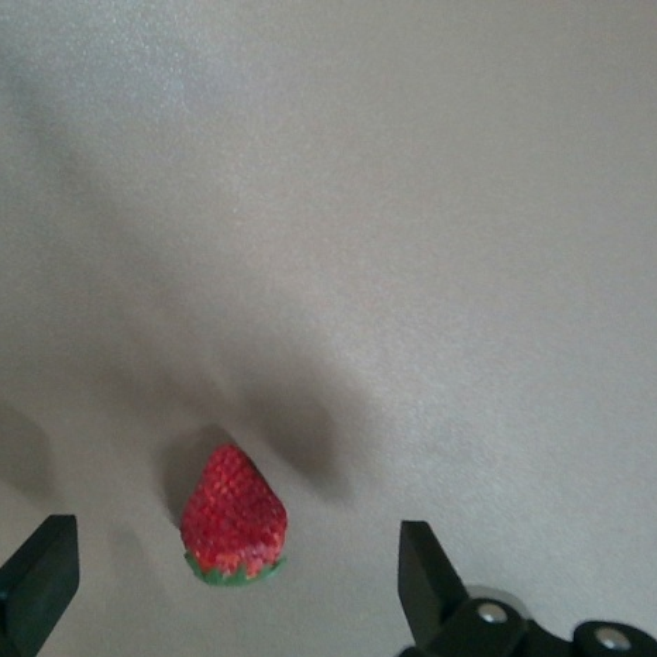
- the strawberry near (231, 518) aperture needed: 3.1 centimeters
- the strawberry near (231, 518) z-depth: 15.4 centimeters
